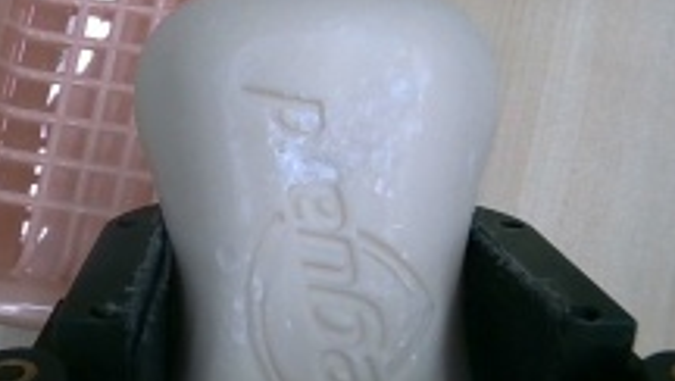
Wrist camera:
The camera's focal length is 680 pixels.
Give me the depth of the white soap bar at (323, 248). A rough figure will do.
around 3 inches
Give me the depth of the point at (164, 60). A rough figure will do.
around 3 inches
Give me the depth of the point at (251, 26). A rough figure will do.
around 3 inches
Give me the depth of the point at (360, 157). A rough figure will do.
around 3 inches
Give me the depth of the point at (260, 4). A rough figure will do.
around 3 inches
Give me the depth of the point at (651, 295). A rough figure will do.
around 7 inches
